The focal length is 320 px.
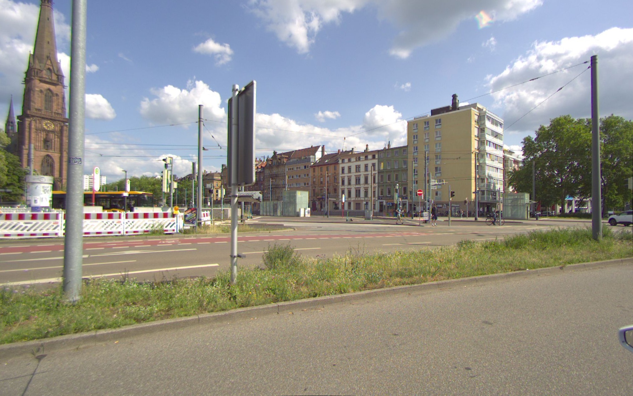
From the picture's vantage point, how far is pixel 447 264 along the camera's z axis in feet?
24.8

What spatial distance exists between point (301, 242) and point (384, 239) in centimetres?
419

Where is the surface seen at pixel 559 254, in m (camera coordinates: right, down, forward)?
(6.71, 1.44, 9.05)

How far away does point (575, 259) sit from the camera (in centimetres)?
840

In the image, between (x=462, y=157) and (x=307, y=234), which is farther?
(x=462, y=157)

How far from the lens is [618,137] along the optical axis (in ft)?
200

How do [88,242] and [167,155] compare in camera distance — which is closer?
[88,242]

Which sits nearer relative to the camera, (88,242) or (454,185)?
(88,242)

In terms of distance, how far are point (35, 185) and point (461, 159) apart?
71918mm

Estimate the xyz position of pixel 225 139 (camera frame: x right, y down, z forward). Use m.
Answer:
(-1.76, -1.09, 6.07)

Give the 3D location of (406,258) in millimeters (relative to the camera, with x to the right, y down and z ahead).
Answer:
(2080, 1336, 7723)

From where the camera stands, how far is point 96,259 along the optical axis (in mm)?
8348

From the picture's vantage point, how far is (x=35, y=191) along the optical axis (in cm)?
1703

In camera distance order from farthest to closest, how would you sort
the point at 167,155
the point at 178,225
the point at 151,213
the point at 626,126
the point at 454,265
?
1. the point at 626,126
2. the point at 167,155
3. the point at 178,225
4. the point at 151,213
5. the point at 454,265

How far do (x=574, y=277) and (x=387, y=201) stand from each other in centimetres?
7076

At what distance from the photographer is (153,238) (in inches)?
508

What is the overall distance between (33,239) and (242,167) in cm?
1208

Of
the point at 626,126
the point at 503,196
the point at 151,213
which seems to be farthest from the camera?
the point at 626,126

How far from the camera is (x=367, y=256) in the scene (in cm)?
845

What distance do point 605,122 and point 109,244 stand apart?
86.7 m

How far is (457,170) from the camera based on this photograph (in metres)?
72.2

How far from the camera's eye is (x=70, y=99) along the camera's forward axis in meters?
4.24

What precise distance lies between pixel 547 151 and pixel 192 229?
7436 cm
